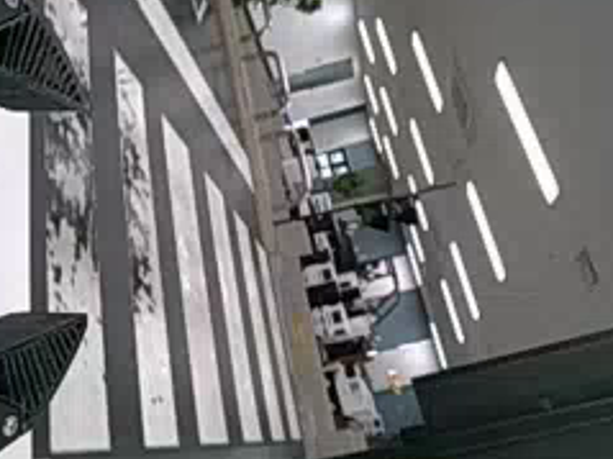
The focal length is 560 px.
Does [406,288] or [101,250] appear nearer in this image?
[101,250]

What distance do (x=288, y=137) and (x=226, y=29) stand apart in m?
1.68

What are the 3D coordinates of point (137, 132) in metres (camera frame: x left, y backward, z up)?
(1.054, -3.372, 0.605)

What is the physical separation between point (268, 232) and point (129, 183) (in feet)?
12.69

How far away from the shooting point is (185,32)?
5.39 m

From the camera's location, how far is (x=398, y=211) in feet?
24.17

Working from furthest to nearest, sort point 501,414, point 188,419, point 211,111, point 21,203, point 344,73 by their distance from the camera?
point 344,73 → point 211,111 → point 188,419 → point 501,414 → point 21,203

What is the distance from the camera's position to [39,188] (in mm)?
2079

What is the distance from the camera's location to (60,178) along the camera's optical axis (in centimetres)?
227.2

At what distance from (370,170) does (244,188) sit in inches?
85.95

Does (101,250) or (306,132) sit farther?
(306,132)

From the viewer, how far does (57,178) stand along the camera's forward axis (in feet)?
7.34

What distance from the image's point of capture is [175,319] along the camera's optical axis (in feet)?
10.54

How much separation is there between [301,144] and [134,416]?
5844 millimetres

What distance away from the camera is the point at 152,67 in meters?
4.03

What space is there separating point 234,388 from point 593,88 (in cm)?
309.2

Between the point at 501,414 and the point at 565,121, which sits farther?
the point at 565,121

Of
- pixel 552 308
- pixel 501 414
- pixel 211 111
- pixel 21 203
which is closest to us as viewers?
pixel 21 203

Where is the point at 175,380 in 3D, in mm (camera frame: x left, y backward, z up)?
(708, -2981, -814)

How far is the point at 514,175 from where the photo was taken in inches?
196.25

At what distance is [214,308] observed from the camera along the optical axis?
4.07 meters

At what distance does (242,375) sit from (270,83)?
181.22 inches

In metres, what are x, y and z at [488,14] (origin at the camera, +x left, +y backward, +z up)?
(-1.502, -4.647, 1.791)
